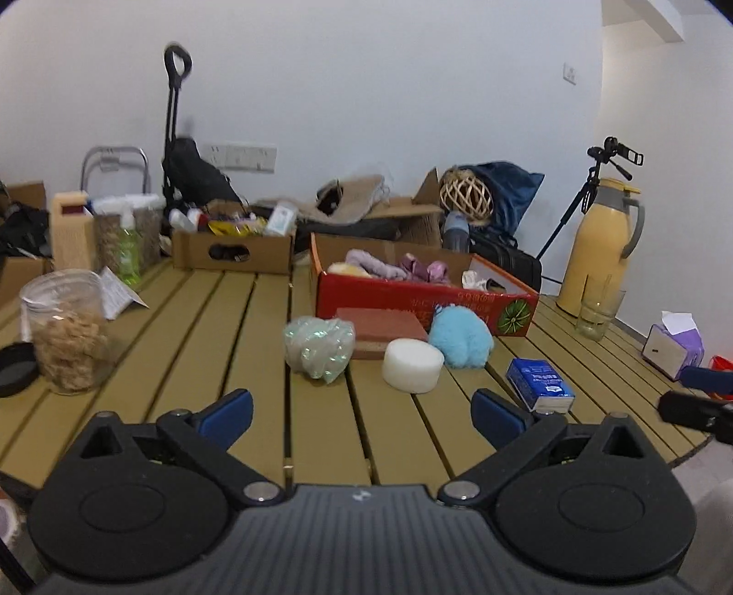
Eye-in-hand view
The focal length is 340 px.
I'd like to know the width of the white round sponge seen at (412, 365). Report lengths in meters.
0.058 m
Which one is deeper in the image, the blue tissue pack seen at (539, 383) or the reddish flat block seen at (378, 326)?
the reddish flat block
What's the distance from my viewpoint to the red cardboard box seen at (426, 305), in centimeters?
43.6 cm
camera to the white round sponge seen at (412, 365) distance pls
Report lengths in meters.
0.316 m
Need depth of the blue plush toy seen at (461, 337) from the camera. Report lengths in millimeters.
400 mm
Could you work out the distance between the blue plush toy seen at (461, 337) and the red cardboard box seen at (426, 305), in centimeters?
6.3 cm
